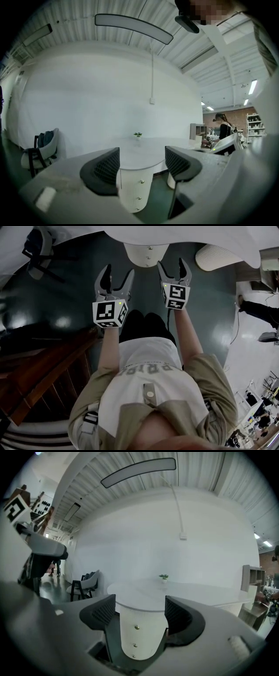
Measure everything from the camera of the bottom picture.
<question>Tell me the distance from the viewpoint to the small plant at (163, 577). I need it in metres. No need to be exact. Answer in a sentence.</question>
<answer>It's about 0.67 meters away.</answer>
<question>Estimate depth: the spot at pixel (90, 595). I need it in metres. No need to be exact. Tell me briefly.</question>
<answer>Roughly 1.12 meters.</answer>
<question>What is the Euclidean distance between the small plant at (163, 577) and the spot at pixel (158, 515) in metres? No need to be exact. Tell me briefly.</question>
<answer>approx 0.89 meters</answer>
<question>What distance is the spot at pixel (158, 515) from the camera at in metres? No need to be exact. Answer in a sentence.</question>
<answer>Its depth is about 0.85 meters.</answer>
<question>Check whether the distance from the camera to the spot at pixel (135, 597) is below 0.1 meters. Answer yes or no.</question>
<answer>no</answer>
